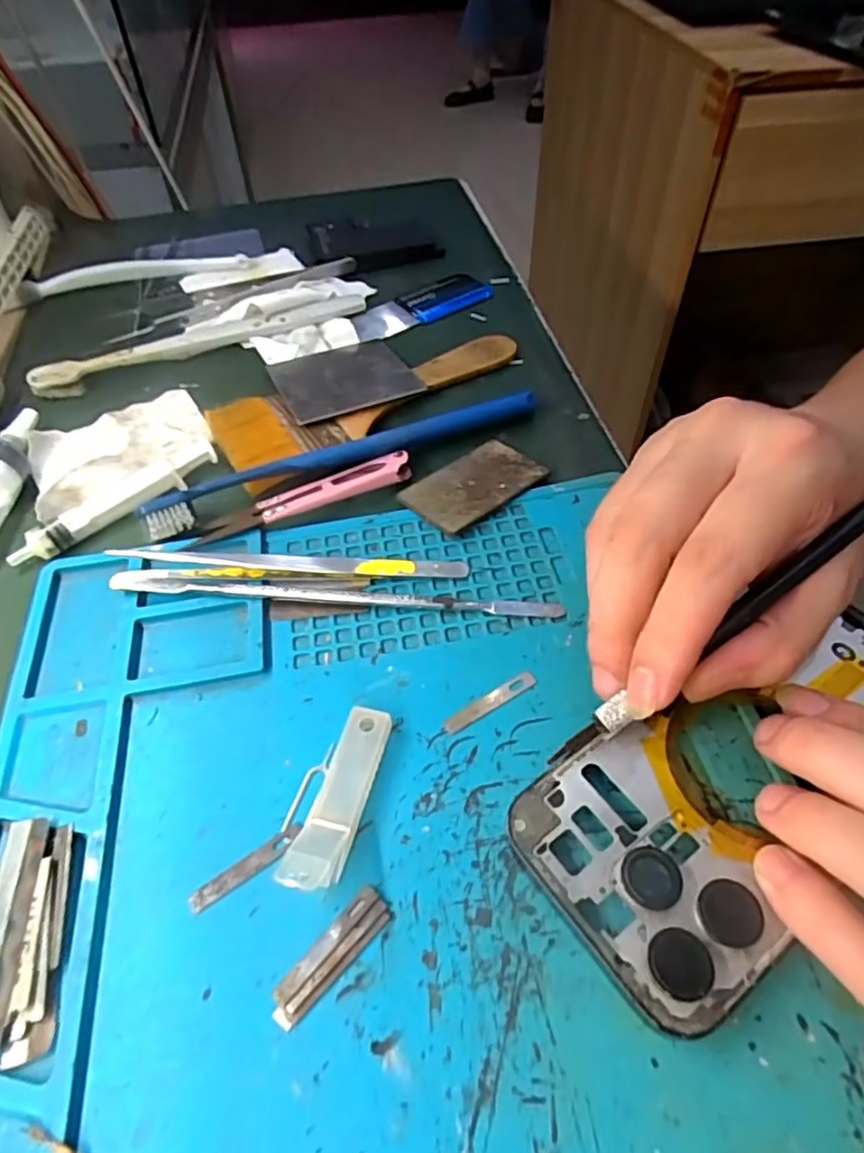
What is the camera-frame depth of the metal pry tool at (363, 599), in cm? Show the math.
Edge pixels: (110, 579), (564, 610)
Physical size across the line of sight ≈ 17.4 cm
Size in pixels = √((564 - 110)² + (610 - 579)²) = 455 px
Focal length ≈ 640 px
Distance from the camera = focal length × physical size / size in pixels = 640 × 17.4 / 455 = 24.5 cm
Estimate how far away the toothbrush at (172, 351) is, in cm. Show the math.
Edge pixels: (29, 387), (357, 294)
Physical size across the line of sight ≈ 18.9 cm
Size in pixels = √((357 - 29)² + (387 - 294)²) = 341 px
Distance from the camera = focal length × physical size / size in pixels = 640 × 18.9 / 341 = 35.5 cm
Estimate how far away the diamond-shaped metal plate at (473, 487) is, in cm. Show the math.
Edge pixels: (398, 498), (548, 470)
Physical size across the line of sight ≈ 6.7 cm
Size in pixels = √((548 - 398)² + (498 - 470)²) = 153 px
Distance from the camera = focal length × physical size / size in pixels = 640 × 6.7 / 153 = 28.0 cm
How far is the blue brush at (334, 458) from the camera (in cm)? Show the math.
Edge pixels: (145, 523), (528, 393)
Physical size across the line of sight ≈ 18.0 cm
Size in pixels = √((528 - 145)² + (523 - 393)²) = 404 px
Distance from the camera = focal length × physical size / size in pixels = 640 × 18.0 / 404 = 28.5 cm
